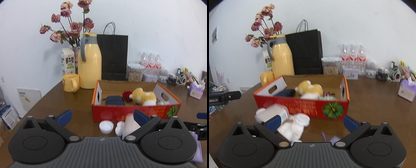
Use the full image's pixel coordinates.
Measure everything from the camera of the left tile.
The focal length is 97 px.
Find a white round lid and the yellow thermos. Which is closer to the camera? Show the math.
White round lid: at (106, 126), depth: about 25.8 cm
Yellow thermos: at (89, 64), depth: about 49.3 cm
Compare the depths: 25.8 < 49.3
Answer: white round lid
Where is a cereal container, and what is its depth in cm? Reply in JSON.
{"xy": [134, 72], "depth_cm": 62.4}
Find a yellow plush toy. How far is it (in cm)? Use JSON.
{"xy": [143, 97], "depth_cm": 33.8}
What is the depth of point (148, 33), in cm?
62.9
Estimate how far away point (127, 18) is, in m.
0.59
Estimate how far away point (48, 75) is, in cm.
79.4
